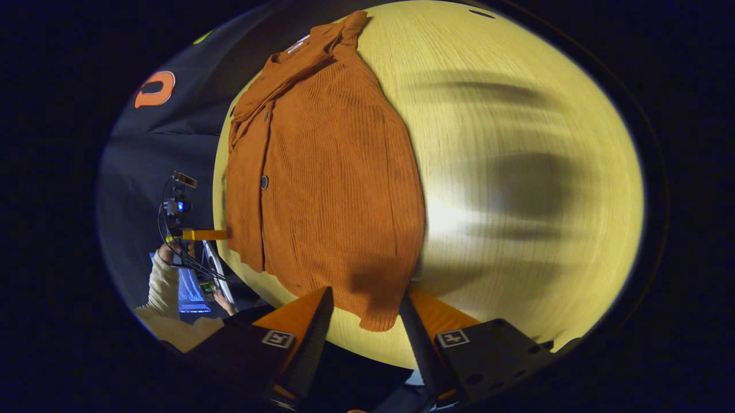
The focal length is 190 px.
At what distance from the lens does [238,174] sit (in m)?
0.32

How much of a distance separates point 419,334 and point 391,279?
0.218 feet

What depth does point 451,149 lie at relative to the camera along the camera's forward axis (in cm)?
11.8

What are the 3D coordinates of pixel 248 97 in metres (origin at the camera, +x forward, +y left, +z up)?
(0.279, 0.280, 0.299)

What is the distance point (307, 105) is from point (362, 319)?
28.0 cm

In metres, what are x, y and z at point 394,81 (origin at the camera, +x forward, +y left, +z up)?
(0.136, -0.025, 0.143)

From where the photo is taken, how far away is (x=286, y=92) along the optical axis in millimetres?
219

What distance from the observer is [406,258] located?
133 mm

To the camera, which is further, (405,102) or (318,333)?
(405,102)

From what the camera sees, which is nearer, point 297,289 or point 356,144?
point 356,144

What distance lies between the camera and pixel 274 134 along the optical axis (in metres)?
0.23

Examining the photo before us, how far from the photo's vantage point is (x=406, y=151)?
0.13m

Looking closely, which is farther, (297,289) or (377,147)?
(297,289)

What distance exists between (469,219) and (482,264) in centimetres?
3.8

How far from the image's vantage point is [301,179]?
19.0 centimetres

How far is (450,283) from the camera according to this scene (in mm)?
121

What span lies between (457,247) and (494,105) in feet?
0.42

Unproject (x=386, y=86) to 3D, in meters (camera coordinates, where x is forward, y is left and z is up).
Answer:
(0.142, -0.018, 0.139)

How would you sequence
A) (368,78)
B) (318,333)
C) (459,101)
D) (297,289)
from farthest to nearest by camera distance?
1. (297,289)
2. (368,78)
3. (459,101)
4. (318,333)

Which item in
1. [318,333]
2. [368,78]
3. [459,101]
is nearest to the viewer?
[318,333]

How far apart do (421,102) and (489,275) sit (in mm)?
163

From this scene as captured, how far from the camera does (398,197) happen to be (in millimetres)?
135

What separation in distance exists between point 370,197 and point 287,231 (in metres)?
0.12
